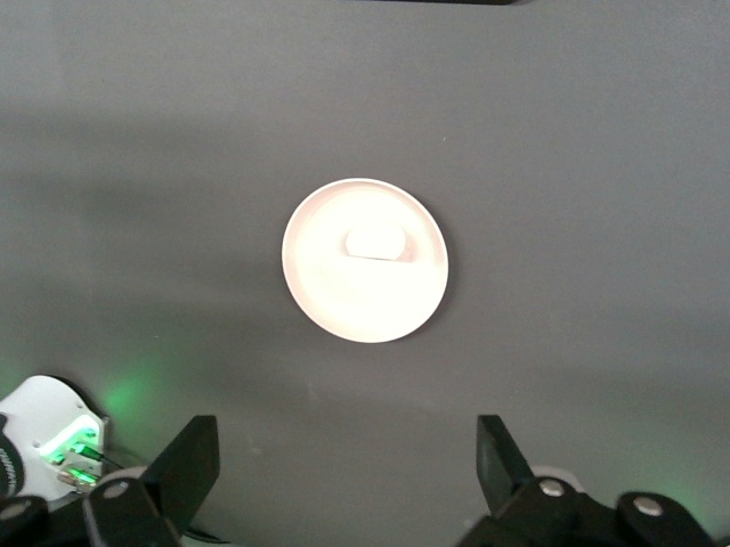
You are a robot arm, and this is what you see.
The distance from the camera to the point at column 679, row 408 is 50.3 cm.
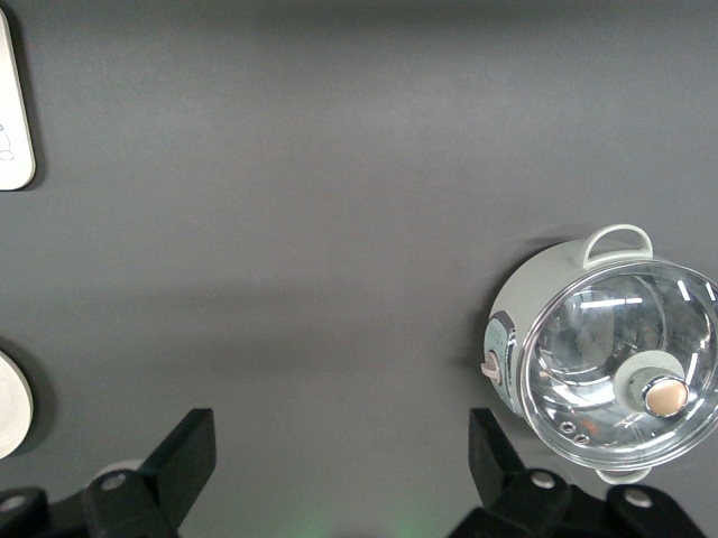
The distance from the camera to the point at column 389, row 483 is 64.1 cm.
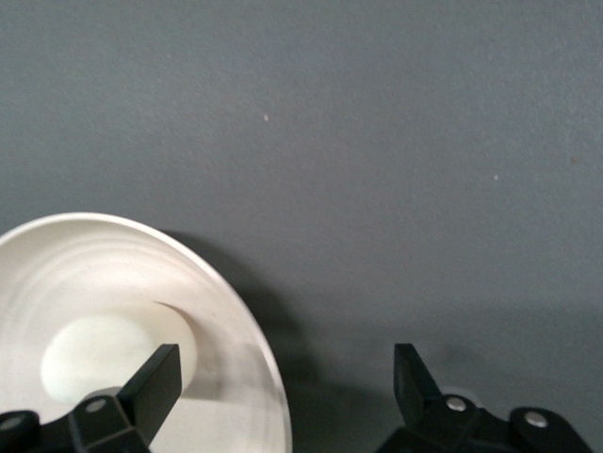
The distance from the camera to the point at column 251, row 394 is 17.8 cm.
